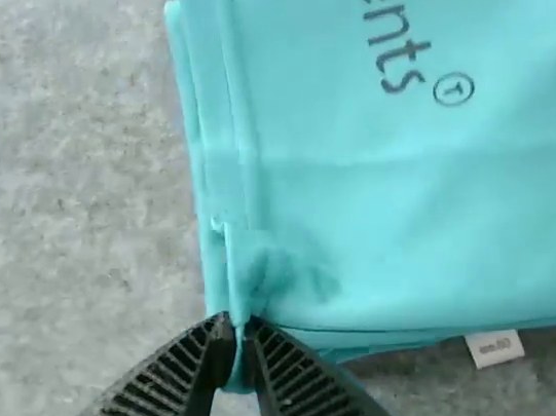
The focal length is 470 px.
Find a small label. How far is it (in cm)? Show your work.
Position in the image: (490, 348)
Endpoints: (471, 352), (520, 340)
Span in the image = √((520 − 471)² + (352 − 340)²) = 50 px
Real span ≈ 1.4 cm
Depth = focal length × real span ÷ span in the image = 470 × 1.4 ÷ 50 = 13.2 cm
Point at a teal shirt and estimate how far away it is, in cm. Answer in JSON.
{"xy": [395, 154], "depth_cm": 13.3}
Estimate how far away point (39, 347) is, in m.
0.168
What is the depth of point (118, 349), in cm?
16.2
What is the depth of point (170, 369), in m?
0.103
